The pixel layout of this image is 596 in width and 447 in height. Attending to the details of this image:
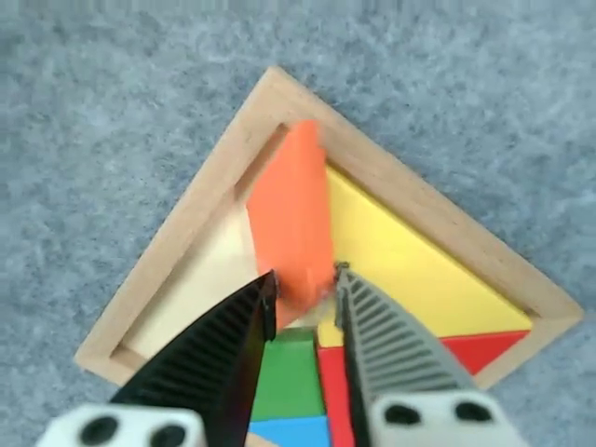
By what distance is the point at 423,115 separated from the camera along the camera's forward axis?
0.370ft

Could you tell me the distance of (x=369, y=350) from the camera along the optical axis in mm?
92

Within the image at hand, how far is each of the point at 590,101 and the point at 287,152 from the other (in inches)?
3.17

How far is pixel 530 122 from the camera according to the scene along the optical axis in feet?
0.370

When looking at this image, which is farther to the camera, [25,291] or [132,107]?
[25,291]

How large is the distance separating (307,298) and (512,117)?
7.4cm

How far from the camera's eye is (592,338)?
0.145 metres

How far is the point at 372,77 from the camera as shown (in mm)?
109

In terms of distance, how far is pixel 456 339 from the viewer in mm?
133

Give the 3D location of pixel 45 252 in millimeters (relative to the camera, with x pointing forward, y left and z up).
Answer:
(136, 81, -9)

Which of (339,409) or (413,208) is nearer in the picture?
(413,208)

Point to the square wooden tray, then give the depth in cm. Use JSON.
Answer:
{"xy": [223, 169], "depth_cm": 11.4}

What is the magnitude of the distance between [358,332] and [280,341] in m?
0.046

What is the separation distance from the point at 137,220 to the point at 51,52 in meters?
0.050

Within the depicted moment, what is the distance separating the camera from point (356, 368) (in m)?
0.089

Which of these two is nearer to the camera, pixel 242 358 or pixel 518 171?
pixel 242 358

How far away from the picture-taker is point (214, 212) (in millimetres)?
124

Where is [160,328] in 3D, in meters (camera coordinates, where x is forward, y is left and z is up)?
(0.144, 0.047, -0.036)
